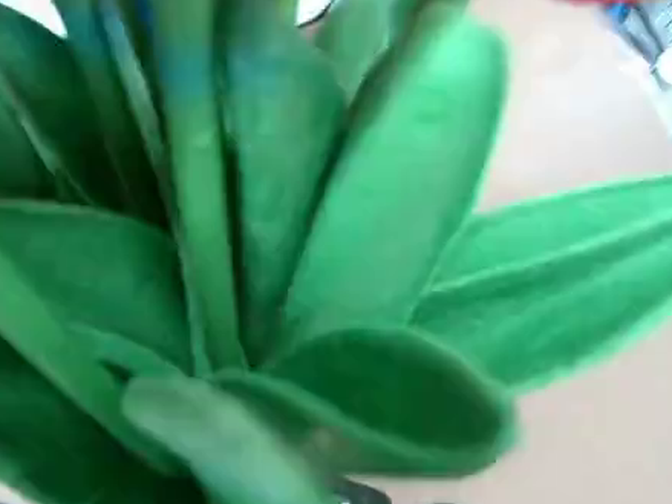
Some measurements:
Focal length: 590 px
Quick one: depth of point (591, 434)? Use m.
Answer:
I'd estimate 0.667 metres.
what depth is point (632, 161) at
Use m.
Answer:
Somewhere near 0.740 metres.
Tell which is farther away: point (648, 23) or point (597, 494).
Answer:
I think point (648, 23).
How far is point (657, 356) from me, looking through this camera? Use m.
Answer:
Point (657, 356) sits about 0.698 metres away.
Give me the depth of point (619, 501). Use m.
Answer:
Maybe 0.659 metres.
